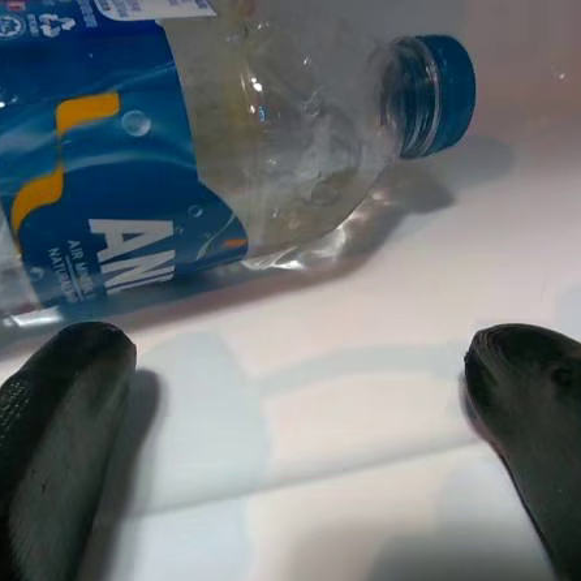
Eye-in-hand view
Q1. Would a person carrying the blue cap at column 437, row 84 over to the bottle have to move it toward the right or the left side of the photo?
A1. left

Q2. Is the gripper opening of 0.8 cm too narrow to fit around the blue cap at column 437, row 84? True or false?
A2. true

